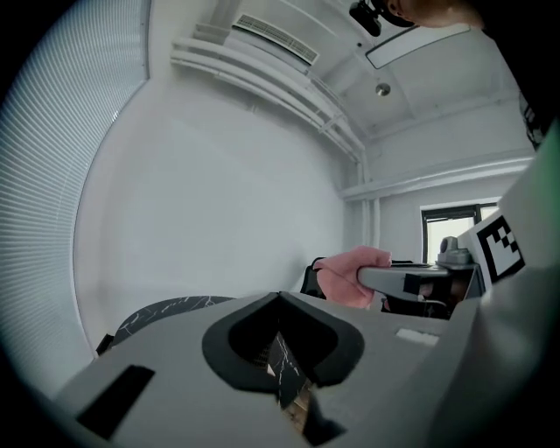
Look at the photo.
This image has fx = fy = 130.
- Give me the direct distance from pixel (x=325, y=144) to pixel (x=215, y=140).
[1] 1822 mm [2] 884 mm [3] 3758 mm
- 1
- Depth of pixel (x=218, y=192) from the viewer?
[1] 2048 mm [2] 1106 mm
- 2
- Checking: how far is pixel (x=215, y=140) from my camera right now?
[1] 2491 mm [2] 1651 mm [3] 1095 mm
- 3
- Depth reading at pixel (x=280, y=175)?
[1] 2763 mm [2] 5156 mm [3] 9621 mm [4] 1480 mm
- 4
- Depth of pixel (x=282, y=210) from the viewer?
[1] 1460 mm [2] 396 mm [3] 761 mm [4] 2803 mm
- 1
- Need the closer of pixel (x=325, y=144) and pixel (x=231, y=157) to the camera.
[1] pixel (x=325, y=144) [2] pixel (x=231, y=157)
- 2
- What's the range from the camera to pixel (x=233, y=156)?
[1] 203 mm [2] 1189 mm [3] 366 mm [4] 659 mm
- 2
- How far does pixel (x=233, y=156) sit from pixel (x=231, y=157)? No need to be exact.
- 21 mm
